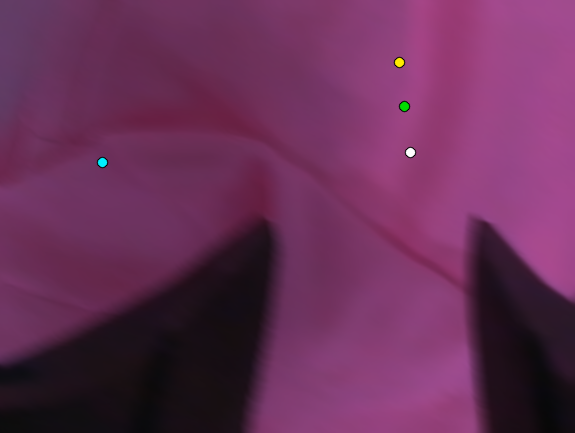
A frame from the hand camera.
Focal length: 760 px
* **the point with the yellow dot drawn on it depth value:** 7.7 inches
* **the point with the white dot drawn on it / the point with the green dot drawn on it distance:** 0.6 inches
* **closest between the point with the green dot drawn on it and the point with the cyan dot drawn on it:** the point with the cyan dot drawn on it
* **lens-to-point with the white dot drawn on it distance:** 8.4 inches
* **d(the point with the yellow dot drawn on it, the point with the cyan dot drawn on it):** 3.1 inches
